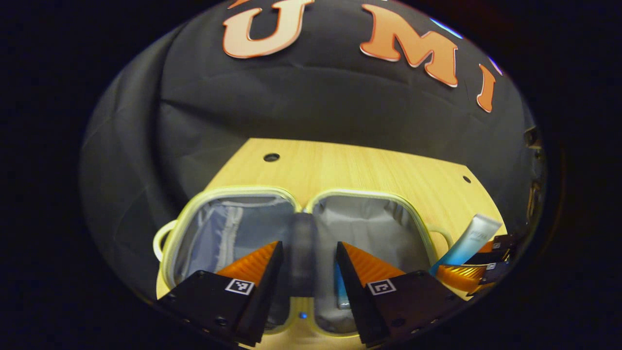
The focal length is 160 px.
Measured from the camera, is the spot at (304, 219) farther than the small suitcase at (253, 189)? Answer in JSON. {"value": false}
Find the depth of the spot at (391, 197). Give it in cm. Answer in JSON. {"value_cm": 28.9}
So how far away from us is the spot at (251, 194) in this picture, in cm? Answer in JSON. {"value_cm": 30.8}
